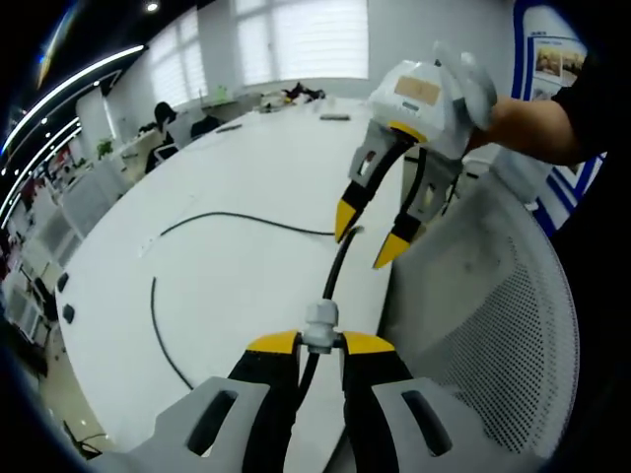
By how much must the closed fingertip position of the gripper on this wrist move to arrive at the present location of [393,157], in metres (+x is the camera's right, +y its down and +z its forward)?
(0.063, -0.130, 0.050)

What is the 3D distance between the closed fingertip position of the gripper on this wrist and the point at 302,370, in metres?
0.181

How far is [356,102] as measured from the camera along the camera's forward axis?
1394 mm

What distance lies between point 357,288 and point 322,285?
58 millimetres

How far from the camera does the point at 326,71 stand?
1.689 metres

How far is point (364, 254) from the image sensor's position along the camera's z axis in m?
0.384

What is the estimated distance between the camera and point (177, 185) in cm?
63.7

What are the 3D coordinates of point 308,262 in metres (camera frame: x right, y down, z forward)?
(-0.018, 0.044, 0.379)

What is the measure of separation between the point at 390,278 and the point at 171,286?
43.9 cm

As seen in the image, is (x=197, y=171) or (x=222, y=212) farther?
(x=197, y=171)

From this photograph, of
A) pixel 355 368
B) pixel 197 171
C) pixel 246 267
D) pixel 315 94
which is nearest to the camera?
pixel 355 368

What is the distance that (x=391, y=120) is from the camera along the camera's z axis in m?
0.102

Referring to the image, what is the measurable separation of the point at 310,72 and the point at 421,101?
2382mm

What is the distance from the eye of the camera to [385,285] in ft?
1.104

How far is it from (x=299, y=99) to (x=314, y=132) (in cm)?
73.0

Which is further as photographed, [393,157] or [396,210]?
[396,210]

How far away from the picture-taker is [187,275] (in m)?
0.368

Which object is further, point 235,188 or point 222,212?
point 235,188

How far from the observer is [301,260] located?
1.255 ft

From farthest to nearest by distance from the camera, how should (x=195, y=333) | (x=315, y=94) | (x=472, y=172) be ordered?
(x=472, y=172) → (x=315, y=94) → (x=195, y=333)

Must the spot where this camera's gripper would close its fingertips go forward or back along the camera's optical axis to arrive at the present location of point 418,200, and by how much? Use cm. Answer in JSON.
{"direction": "forward", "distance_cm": 4.2}

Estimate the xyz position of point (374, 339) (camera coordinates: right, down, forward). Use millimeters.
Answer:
(28, 50, 92)

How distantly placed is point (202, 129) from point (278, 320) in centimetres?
149.4

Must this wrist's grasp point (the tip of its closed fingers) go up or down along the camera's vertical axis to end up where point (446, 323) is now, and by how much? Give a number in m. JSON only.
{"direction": "down", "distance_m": 0.042}

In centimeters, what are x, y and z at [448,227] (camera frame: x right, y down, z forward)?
(18.2, -1.6, 25.2)

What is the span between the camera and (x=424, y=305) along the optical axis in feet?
0.817

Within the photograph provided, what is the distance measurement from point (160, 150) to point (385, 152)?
2502 millimetres
